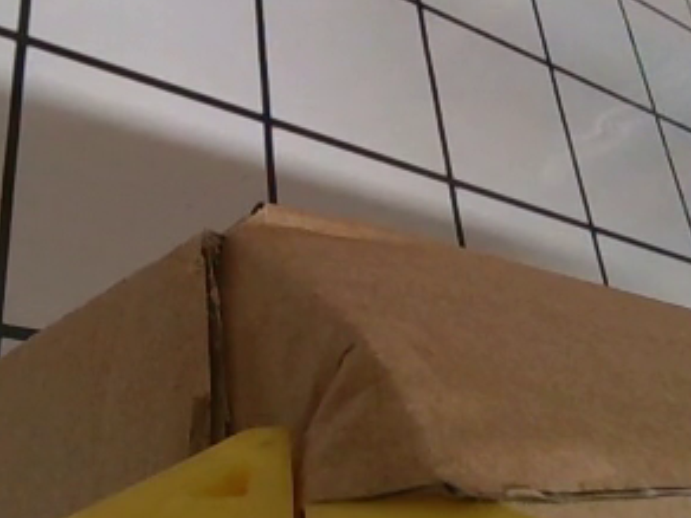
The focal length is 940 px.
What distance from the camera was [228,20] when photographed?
363 millimetres

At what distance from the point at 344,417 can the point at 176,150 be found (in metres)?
0.24

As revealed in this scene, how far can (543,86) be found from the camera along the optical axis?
1.652 feet

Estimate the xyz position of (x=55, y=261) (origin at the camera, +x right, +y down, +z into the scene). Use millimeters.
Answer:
(-86, 1, 275)

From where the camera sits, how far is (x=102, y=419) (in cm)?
12.6

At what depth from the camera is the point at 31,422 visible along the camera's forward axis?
142mm

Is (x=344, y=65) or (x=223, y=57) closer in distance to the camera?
(x=223, y=57)

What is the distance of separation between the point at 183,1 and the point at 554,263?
21.1 cm

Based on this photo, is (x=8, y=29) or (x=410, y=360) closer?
(x=410, y=360)

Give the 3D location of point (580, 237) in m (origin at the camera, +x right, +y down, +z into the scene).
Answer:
(0.114, -0.011, 0.468)

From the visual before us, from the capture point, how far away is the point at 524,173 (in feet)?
1.50

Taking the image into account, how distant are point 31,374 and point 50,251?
0.14 m

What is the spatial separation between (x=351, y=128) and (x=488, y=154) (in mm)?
87

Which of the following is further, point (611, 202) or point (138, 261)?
point (611, 202)

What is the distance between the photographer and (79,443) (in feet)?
0.43

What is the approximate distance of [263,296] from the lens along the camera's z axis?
0.353 feet

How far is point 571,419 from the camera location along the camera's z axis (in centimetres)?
10.5

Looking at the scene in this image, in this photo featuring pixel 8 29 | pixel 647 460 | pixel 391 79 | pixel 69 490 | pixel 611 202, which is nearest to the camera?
pixel 647 460

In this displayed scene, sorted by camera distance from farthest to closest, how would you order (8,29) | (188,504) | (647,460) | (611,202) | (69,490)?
(611,202), (8,29), (69,490), (647,460), (188,504)

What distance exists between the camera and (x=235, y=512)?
0.256 ft

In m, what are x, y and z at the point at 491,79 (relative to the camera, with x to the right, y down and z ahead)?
(0.073, -0.091, 0.472)

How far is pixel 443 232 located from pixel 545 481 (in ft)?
1.03

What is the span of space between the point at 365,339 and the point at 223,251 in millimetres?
29
